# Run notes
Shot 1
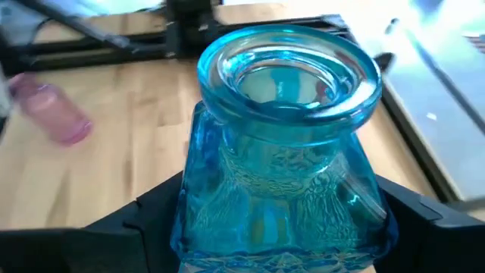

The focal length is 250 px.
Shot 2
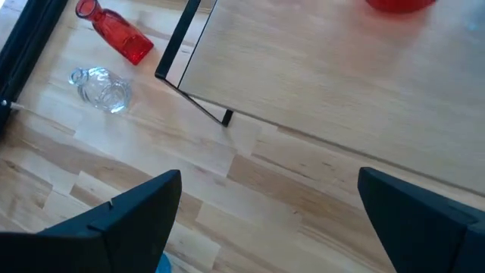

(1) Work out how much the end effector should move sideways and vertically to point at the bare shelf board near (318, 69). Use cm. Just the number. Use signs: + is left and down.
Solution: [-4.9, -3.6]
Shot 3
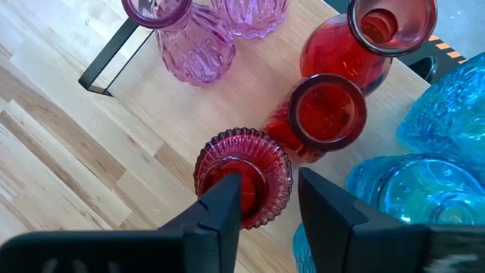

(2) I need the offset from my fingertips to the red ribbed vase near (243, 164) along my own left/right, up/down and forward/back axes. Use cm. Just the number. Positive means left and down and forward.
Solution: [1.3, -0.6, 0.2]
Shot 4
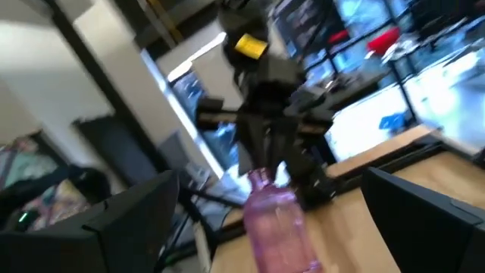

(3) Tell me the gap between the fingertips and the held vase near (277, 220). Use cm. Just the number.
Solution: 14.4
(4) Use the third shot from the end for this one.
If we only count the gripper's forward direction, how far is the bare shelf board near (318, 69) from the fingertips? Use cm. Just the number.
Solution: 11.9
